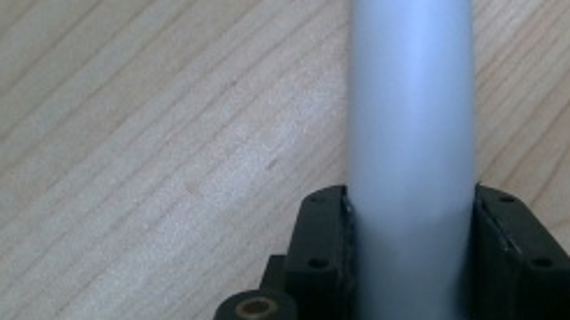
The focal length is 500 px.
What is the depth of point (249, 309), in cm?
7.0
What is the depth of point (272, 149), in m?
0.110
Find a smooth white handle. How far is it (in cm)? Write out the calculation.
Position in the image: (411, 114)
Endpoints: (353, 199), (471, 199)
Span in pixels = 471 - 353 = 118 px
Actual span: about 2.0 cm
Depth = focal length * actual span / span in pixels = 500 * 2.0 / 118 = 8.5 cm
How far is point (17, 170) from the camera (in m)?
0.109
